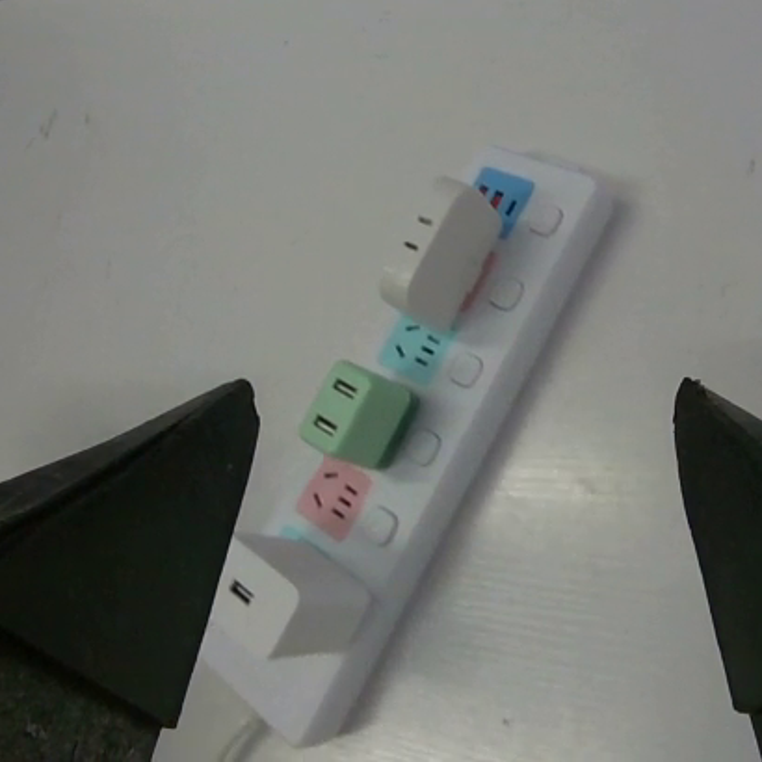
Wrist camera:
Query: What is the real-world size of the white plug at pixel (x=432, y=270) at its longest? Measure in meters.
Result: 0.064 meters
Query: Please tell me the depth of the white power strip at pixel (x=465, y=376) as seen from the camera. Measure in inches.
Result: 13.8 inches
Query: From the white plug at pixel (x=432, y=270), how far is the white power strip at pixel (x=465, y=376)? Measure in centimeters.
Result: 5.7 centimeters
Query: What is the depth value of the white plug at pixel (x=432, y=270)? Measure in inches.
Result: 12.9 inches
